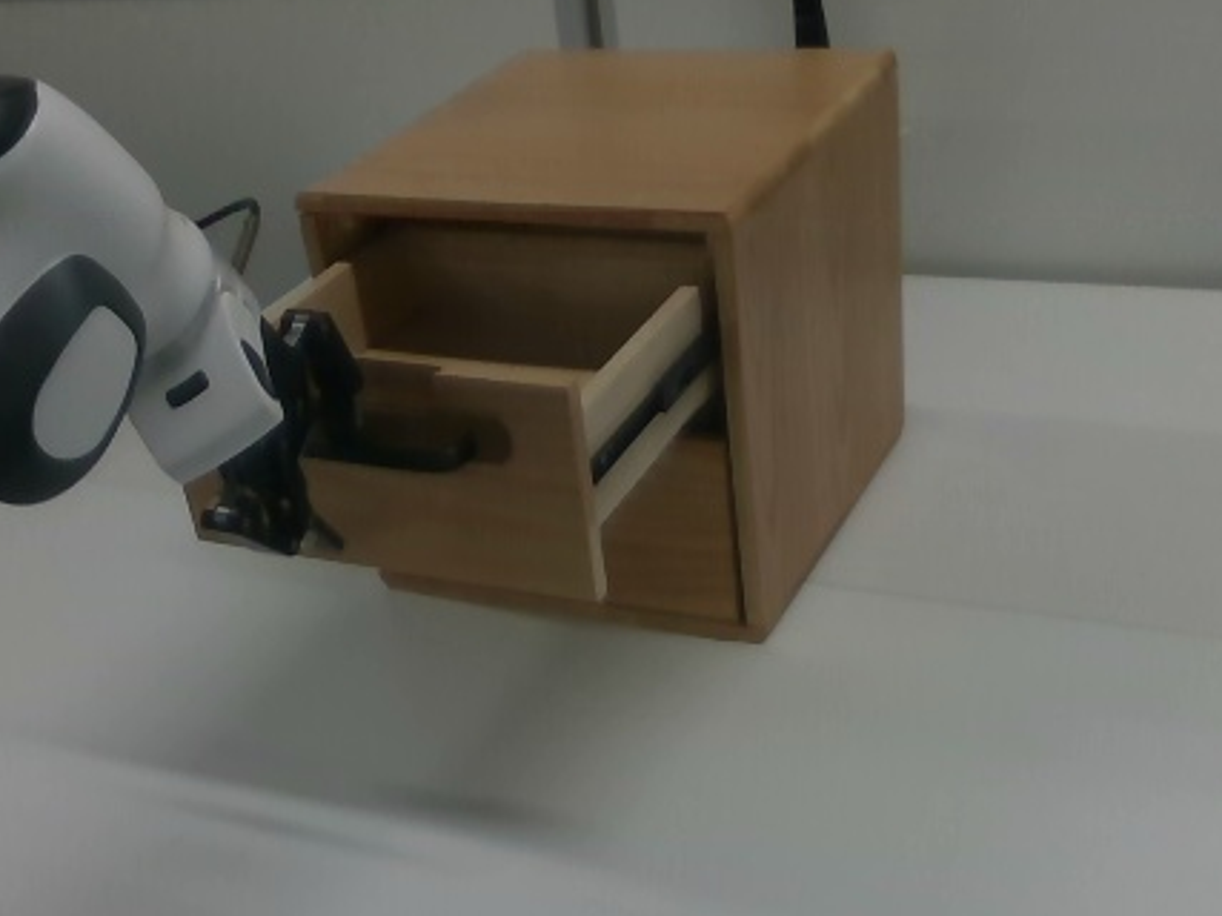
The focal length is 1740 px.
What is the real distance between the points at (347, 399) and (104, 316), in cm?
26.5
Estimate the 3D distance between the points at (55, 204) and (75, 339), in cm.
5.8
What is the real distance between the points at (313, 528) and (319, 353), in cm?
10.1
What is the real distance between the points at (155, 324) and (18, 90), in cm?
12.2
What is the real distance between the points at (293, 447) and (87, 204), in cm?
22.4
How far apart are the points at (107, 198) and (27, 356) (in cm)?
8.4
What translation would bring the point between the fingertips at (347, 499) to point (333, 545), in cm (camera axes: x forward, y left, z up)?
-1.7, 0.6, -2.9
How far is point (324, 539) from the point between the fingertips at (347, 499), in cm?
3.8
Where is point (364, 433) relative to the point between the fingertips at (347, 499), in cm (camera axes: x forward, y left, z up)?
-0.7, -1.1, 3.9
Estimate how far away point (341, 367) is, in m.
1.000
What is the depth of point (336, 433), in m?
1.028
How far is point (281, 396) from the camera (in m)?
0.913
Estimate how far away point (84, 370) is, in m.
0.761
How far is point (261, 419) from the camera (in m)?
0.835
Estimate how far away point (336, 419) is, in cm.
100.3
